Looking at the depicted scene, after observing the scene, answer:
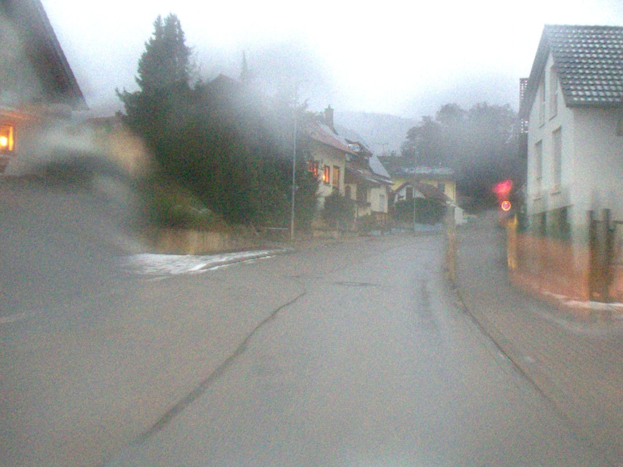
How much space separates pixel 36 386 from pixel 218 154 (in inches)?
993

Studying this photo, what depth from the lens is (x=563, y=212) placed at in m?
31.5

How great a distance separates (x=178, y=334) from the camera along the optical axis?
1036 centimetres

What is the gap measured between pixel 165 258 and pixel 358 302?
1150 centimetres

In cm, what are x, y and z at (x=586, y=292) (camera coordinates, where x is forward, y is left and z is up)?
(1503, -511, -105)

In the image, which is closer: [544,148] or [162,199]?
[162,199]

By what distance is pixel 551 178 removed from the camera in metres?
31.2

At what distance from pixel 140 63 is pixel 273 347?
31095 millimetres

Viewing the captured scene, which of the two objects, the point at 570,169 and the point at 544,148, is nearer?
the point at 570,169

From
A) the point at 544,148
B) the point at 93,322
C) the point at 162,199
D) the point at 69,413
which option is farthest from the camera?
the point at 544,148

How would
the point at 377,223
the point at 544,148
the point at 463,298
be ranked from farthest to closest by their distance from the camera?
the point at 377,223
the point at 544,148
the point at 463,298

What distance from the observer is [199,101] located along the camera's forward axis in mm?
34103

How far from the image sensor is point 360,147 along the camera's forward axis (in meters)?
68.7

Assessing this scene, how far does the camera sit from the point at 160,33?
128ft

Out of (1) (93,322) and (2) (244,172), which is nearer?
(1) (93,322)

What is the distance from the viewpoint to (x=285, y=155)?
43719 millimetres

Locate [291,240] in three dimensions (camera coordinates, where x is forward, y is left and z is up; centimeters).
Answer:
(4230, 101, -33)

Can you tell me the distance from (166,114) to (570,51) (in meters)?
16.1

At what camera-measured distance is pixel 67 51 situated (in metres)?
39.9

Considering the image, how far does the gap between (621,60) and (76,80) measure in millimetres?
25551

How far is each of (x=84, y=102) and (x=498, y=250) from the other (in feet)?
94.7

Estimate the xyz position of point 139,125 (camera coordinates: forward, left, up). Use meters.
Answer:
(35.95, 7.36, 4.44)

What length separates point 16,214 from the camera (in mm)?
31854
